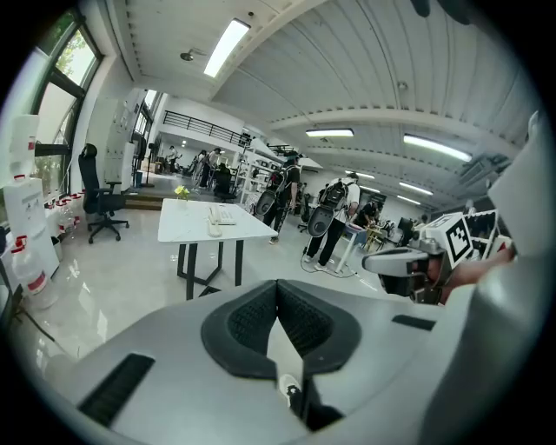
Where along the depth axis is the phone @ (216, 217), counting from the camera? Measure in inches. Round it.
approximately 30 in
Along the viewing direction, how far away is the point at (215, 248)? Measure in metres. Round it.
approximately 1.74 m
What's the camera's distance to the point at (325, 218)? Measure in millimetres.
approximately 1745 mm
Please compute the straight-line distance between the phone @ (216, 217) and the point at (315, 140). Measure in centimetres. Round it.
approximately 459 cm
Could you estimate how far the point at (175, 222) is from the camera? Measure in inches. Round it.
approximately 24 in
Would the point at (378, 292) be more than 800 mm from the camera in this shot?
yes
